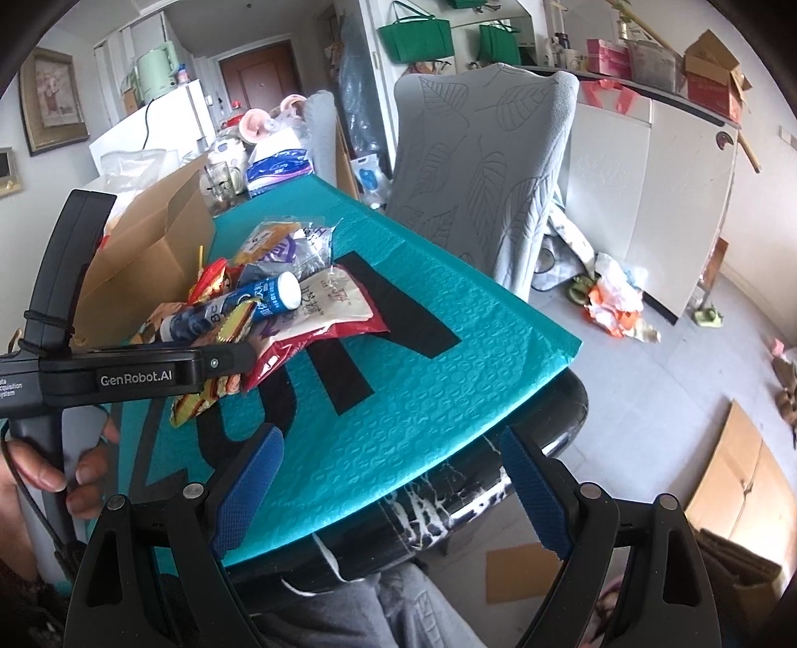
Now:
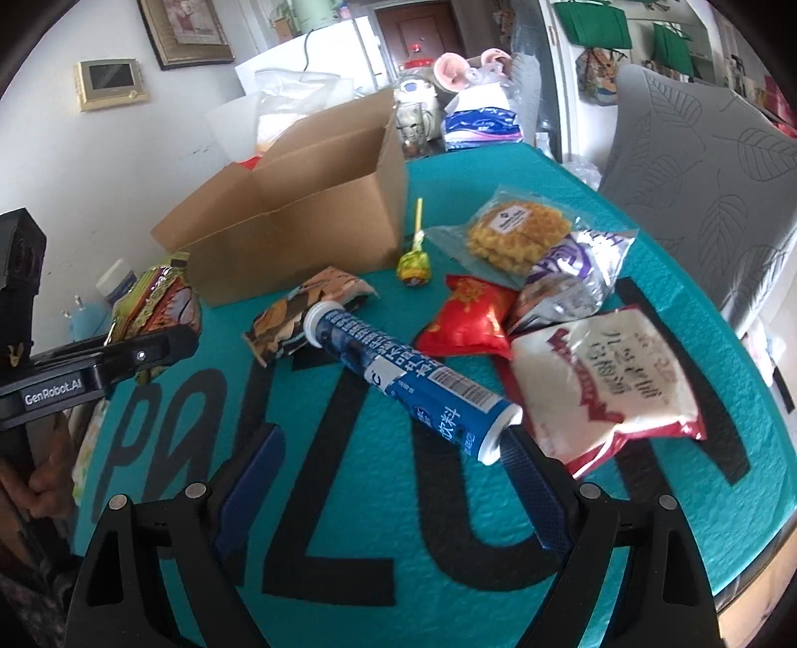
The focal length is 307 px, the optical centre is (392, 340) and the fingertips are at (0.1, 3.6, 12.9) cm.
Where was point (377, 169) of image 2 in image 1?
[167, 234]
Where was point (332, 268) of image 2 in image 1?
[163, 303]
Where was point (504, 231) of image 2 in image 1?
[252, 251]
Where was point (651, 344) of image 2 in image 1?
[332, 283]
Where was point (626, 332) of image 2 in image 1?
[315, 282]
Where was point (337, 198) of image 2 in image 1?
[146, 259]
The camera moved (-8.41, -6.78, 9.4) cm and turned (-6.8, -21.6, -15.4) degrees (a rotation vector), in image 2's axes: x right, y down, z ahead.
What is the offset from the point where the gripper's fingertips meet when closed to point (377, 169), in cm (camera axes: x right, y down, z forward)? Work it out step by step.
Same point in image 1: (167, 234)
Lens distortion: too large to triangulate
Depth ~ 20.5 cm
Right of the camera ~ -1.1 cm
Down from the camera ~ -12.9 cm
From the fingertips = (right, down, depth) - fingertips = (-1.1, -12.9, 20.5) - (0.1, 3.6, 12.9) = (-1.2, -16.5, 7.6) cm
If I closed now, would that point be between the fingertips? no
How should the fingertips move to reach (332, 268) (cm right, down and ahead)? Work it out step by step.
Same point in image 1: (163, 303)
Lens distortion: too large to triangulate
Depth ~ 24.6 cm
Right of the camera ~ -5.0 cm
Down from the camera ~ -6.0 cm
From the fingertips = (right, down, depth) - fingertips = (-5.0, -6.0, 24.6) - (0.1, 3.6, 12.9) = (-5.1, -9.6, 11.7) cm
If I closed now, would that point be between the fingertips? no
